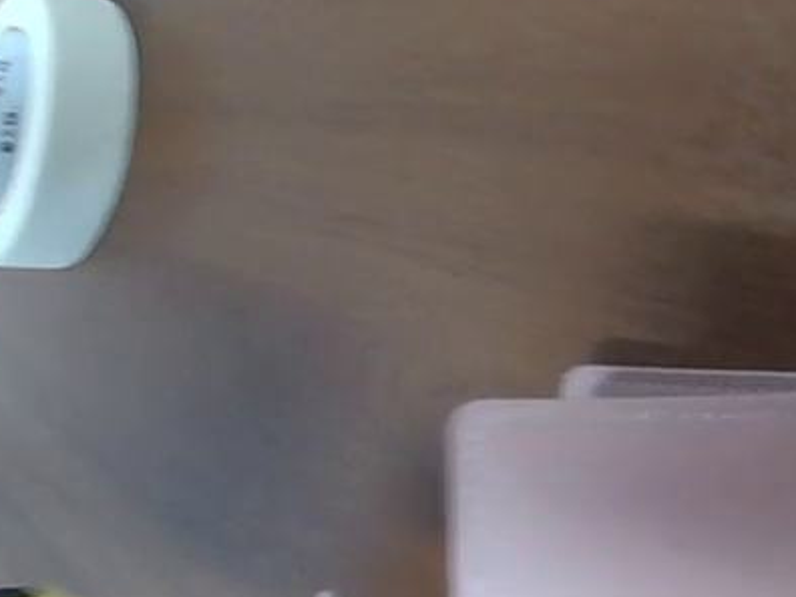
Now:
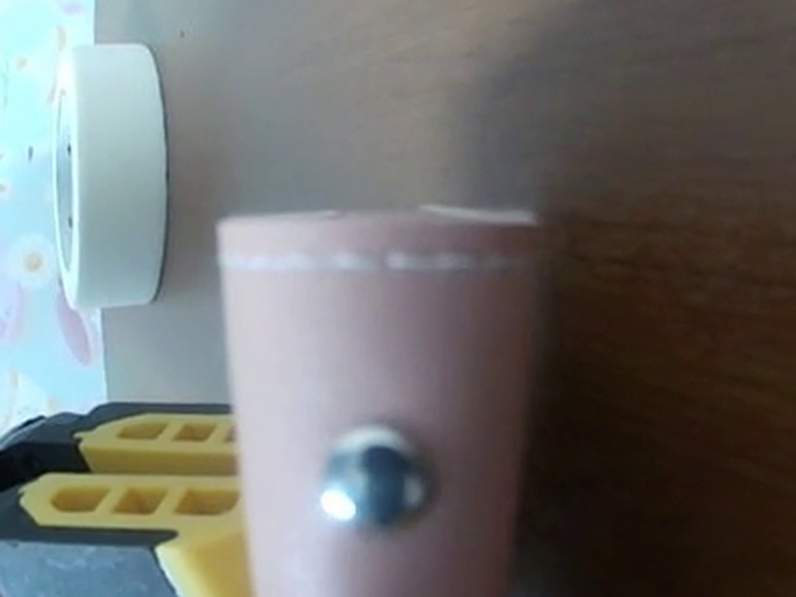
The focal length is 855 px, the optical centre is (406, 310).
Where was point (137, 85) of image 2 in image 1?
[107, 41]
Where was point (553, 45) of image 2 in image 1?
[780, 158]
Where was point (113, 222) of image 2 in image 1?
[65, 180]
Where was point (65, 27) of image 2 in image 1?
out of view
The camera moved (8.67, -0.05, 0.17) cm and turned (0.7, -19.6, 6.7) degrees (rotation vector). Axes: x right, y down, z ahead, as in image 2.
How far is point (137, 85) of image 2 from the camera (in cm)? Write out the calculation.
Match in image 1: (107, 41)
Lens distortion: too large to triangulate
Depth by eye ≈ 31.2 cm
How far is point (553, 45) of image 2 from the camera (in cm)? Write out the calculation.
Match in image 1: (780, 158)
Lens distortion: too large to triangulate
Depth by eye ≈ 10.8 cm
